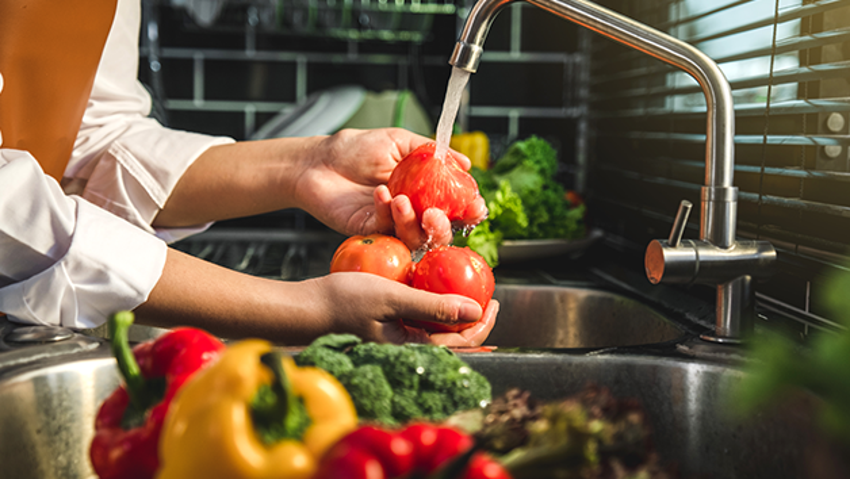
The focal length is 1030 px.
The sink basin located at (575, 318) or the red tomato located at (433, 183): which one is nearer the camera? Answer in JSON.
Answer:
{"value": "red tomato"}
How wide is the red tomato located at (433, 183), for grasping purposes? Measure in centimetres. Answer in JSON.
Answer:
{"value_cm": 7.5}
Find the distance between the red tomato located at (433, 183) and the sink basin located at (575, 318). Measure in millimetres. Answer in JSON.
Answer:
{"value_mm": 253}
